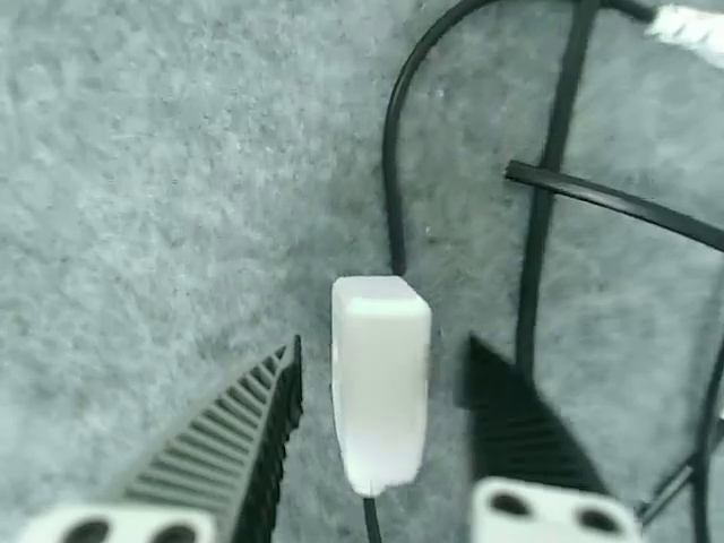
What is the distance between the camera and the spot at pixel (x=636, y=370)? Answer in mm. 165 mm.
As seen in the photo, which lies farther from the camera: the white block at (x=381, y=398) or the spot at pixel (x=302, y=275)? The spot at pixel (x=302, y=275).
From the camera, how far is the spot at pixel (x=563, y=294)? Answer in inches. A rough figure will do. 6 in.
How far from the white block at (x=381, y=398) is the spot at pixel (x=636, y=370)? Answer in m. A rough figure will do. 0.10 m.
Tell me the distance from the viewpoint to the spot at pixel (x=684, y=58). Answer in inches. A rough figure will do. 6 in.
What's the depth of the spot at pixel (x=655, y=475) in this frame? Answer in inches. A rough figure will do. 7 in.
